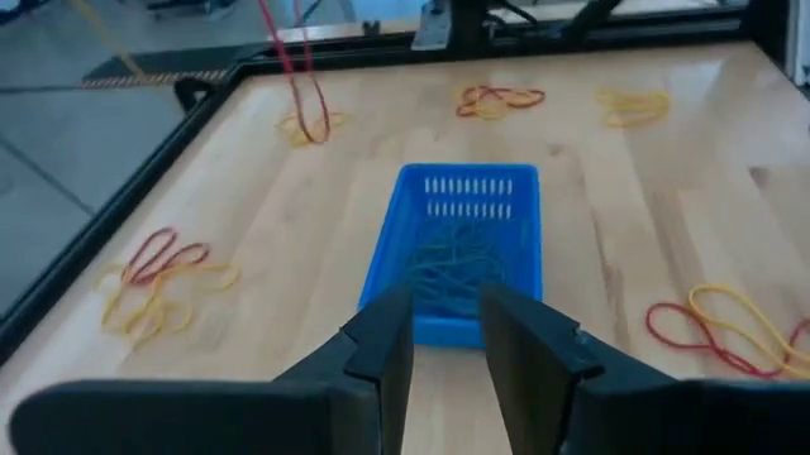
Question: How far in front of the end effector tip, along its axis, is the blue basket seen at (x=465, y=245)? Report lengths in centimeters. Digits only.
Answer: 22.7

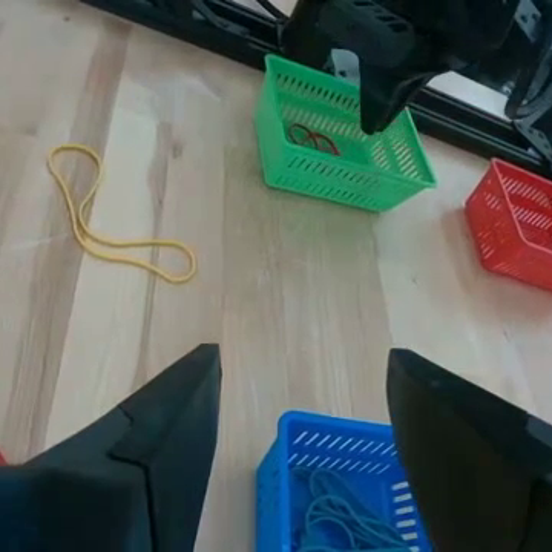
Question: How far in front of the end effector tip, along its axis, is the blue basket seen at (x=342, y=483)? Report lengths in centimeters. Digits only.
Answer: 13.8

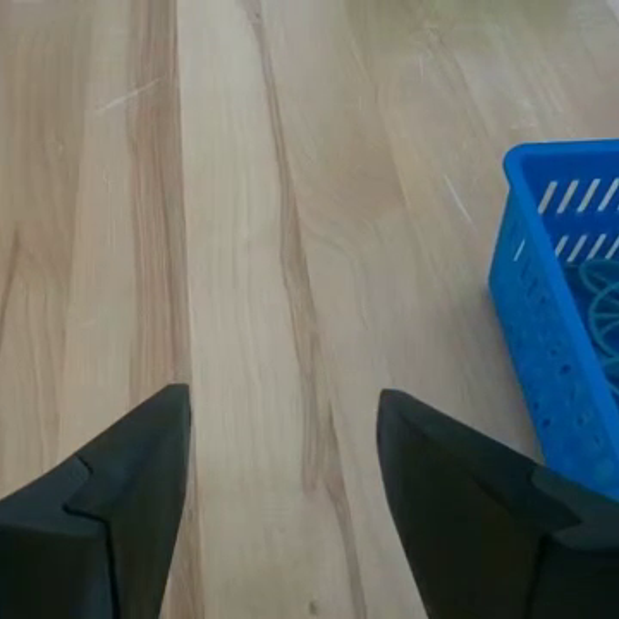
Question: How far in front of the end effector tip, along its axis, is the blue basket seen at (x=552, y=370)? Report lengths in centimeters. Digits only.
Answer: 4.7

